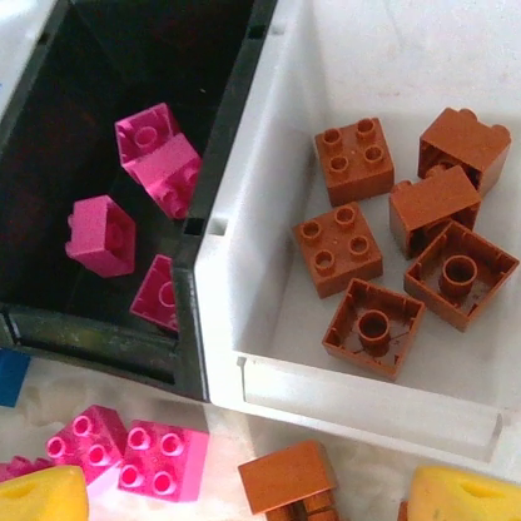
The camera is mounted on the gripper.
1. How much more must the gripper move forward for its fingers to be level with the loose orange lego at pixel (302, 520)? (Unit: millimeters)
I'd say 64 millimeters.
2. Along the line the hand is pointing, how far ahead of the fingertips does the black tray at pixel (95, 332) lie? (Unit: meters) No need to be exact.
0.12 meters.
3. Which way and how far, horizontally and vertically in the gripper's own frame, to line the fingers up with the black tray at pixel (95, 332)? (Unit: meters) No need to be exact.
Move the gripper 0.07 meters to the left and 0.03 meters down.
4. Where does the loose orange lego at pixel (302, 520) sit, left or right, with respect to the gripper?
Should be right.
